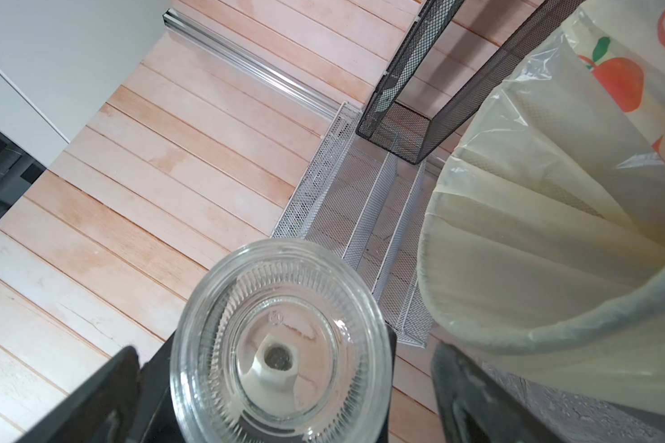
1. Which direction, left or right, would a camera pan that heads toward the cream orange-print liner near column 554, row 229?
right
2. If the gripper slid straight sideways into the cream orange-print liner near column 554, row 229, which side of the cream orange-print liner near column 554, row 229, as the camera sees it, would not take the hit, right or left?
right
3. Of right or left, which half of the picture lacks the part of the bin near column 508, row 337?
left
